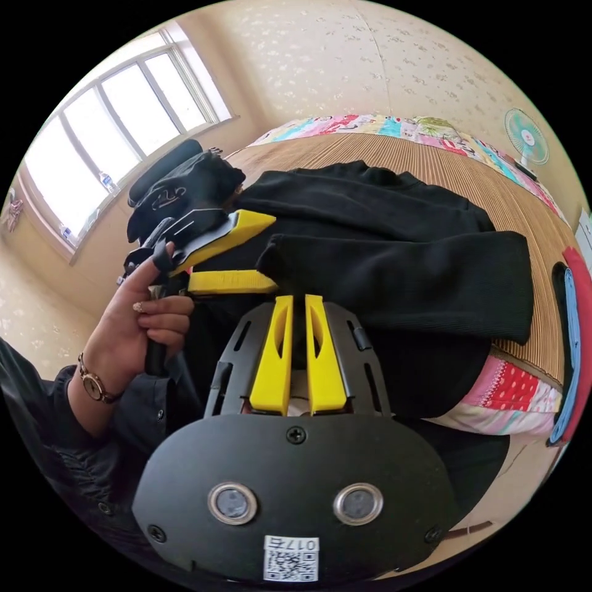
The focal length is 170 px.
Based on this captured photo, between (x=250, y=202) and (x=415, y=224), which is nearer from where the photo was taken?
(x=415, y=224)

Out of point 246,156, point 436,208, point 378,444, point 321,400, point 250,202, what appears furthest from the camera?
point 246,156

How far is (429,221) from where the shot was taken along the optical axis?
239 mm

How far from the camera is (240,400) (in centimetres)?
5.9

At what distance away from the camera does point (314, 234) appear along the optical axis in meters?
0.281

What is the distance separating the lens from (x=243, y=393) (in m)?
0.062

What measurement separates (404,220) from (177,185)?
51.2cm

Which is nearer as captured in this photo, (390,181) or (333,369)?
(333,369)

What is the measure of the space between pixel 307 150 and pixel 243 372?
85.8 cm

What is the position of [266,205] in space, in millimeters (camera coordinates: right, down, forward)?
(-64, -208, 335)

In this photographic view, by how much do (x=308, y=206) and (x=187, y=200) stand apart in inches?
12.73

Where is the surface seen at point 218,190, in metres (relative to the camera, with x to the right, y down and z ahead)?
(-0.219, -0.315, 0.400)

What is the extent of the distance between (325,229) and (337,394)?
0.909ft

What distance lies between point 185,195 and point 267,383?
493mm

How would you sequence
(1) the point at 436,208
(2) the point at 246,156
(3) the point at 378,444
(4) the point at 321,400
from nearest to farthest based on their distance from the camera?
(3) the point at 378,444, (4) the point at 321,400, (1) the point at 436,208, (2) the point at 246,156

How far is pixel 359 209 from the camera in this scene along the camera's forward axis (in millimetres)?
277

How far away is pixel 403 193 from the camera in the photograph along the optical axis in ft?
0.953

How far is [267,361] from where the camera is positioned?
75mm

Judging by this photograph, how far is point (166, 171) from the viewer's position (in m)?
0.424

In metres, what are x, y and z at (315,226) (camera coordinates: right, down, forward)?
(0.034, -0.136, 0.290)

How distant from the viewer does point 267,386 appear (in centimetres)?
6.5

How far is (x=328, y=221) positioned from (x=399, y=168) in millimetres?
367

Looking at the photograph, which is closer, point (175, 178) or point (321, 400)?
point (321, 400)
